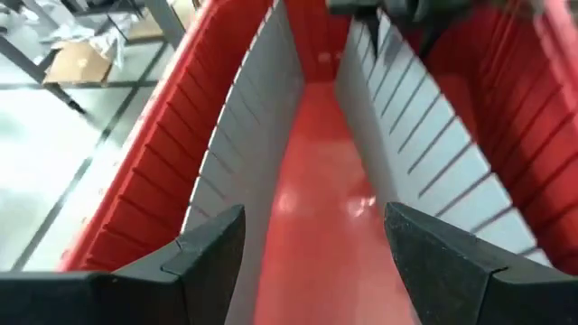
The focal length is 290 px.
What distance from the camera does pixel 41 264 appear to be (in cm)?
145.8

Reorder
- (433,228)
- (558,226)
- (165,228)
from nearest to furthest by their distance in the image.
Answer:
(433,228) → (558,226) → (165,228)

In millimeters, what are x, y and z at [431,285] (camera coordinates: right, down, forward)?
(37, 32, 77)

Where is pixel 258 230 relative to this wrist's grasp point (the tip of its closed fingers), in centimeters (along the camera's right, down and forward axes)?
(-5.3, 6.9, 28.1)

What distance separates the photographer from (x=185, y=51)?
373 mm

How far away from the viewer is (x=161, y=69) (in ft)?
7.036

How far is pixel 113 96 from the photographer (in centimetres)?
210.1

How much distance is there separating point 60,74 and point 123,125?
43.1 cm

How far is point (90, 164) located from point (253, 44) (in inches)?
72.34

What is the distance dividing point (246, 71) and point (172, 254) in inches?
12.73

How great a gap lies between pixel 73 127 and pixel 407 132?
2359mm

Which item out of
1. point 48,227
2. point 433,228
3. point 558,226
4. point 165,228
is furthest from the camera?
point 48,227

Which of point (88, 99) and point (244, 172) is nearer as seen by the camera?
point (244, 172)

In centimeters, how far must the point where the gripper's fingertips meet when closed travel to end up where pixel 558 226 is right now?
24.7

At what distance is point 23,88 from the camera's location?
2448 mm

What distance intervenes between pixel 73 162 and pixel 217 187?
6.539 feet

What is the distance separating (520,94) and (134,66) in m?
2.519

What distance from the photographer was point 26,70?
1743 mm

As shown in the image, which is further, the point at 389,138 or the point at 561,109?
the point at 389,138

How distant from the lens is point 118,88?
2.134 metres

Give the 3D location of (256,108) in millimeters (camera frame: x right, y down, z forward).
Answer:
(-46, -74, 388)

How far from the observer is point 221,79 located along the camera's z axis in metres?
0.438

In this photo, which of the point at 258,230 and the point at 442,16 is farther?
the point at 258,230

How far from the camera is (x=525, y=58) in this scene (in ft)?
0.962

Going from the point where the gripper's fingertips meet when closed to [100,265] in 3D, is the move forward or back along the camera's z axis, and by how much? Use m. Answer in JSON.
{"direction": "forward", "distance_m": 0.149}

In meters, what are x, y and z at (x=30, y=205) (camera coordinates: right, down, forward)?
(-1.538, 0.239, 1.705)

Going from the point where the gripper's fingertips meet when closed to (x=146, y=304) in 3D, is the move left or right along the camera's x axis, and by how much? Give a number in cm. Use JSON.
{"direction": "left", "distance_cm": 3.2}
